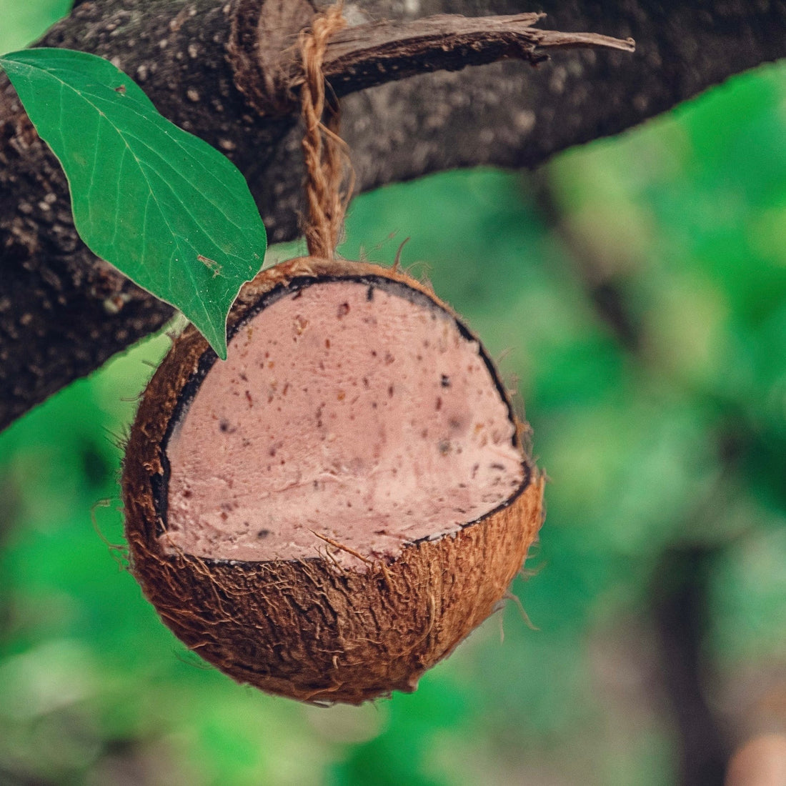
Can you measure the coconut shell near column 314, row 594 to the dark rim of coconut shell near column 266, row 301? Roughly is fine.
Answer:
8 cm
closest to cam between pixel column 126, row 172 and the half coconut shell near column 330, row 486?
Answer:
Pixel column 126, row 172
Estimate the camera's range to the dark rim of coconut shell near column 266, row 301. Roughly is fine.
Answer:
35 cm
